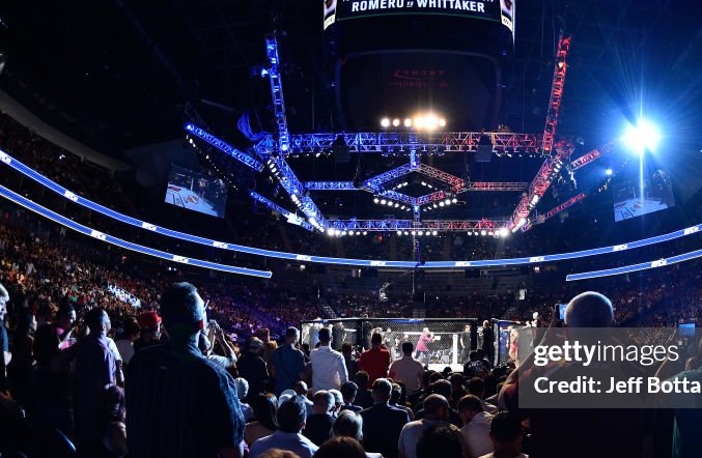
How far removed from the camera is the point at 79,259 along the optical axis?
27.4 m

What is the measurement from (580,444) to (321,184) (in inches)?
896

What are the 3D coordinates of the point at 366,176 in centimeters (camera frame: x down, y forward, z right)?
(-244, 2770, 78)

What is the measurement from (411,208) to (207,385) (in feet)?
100

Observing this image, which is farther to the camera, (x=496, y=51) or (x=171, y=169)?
(x=171, y=169)

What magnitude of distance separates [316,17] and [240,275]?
2388 cm

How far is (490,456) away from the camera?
3.54 meters

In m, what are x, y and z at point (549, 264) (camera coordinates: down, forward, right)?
(2.33, 37.05, 12.95)

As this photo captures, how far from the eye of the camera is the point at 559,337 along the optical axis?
3.12m

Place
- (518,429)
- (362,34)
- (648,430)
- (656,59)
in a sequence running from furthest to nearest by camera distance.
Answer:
1. (656,59)
2. (362,34)
3. (518,429)
4. (648,430)

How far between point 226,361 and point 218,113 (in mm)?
20891

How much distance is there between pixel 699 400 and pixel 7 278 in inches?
793

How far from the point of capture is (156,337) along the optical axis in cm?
658

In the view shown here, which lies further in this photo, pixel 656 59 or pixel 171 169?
pixel 171 169

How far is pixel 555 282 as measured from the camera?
123ft

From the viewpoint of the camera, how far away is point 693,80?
19.1 m

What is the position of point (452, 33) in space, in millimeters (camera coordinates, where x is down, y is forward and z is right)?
(-3380, 10143, 1774)

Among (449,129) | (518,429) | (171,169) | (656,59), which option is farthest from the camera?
(171,169)

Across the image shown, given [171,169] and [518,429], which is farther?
[171,169]

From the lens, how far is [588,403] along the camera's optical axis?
242cm

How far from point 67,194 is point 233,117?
7811 millimetres

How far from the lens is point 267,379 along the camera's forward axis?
26.2ft

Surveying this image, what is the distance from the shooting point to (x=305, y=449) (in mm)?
3967
